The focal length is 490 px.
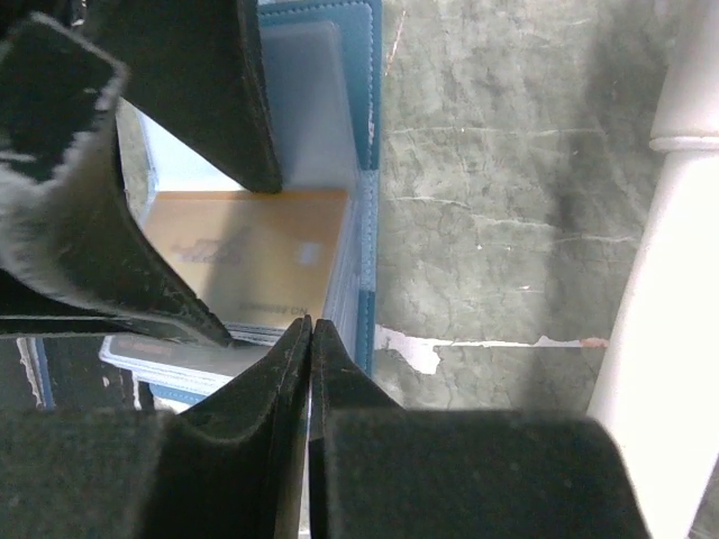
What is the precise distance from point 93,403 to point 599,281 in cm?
23.2

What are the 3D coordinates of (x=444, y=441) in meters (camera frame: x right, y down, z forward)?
(0.005, 0.011, 0.032)

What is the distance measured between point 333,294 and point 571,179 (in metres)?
0.08

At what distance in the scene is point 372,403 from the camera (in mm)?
82

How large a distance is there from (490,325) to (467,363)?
16 mm

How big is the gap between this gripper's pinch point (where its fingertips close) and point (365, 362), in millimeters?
42

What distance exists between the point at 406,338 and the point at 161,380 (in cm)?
9.1

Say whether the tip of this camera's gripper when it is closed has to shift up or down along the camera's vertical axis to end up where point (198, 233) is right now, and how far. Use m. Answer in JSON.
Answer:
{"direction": "up", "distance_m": 0.032}

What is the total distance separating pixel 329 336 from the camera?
12.2 cm

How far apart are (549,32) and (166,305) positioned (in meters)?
0.14

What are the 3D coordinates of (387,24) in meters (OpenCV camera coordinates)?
(0.009, -0.083, 0.165)

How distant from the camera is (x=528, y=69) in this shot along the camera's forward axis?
0.15m

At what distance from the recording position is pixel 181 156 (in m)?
0.20

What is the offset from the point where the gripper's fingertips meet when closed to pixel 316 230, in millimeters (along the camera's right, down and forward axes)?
(0, -31, 18)

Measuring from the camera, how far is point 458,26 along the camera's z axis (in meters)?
0.16

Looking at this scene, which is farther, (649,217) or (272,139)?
(272,139)

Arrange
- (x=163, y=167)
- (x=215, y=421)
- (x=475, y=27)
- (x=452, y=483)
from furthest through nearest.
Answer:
(x=163, y=167) → (x=475, y=27) → (x=215, y=421) → (x=452, y=483)

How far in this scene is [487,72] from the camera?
0.16 m

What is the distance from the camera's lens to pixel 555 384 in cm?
16.4

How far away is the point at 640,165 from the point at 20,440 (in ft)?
0.53

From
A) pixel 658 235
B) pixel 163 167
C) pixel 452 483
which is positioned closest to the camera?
pixel 452 483

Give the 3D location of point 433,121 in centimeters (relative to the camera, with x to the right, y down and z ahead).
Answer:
(2.4, -5.0, 16.5)

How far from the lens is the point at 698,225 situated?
0.319ft

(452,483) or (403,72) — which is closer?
(452,483)

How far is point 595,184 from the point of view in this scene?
15.2 centimetres

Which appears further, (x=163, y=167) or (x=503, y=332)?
(x=163, y=167)

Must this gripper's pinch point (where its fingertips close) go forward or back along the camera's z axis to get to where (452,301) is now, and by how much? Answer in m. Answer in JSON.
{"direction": "forward", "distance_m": 0.023}
